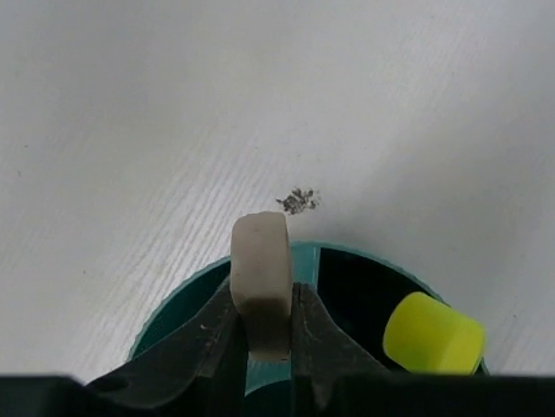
### Would the surface at [554, 246] be more than 10 cm from the camera in this shot?
yes

### Can you tell how far the surface at [394, 39] is from the camera? Tell me briefly.
The distance from the camera to the surface at [394, 39] is 28 cm.

### distance from camera to the surface at [448, 183]? Tell me briefly.
The distance between the lens and the surface at [448, 183] is 28 cm.

### What is the depth value of the surface at [519, 26]? Tell me briefly.
Seen from the camera, the surface at [519, 26] lies at a depth of 27 cm.

### How far does the surface at [168, 12] lie from the point of view of this shot? Tell me briefly.
From the lens, the surface at [168, 12] is about 29 cm away.

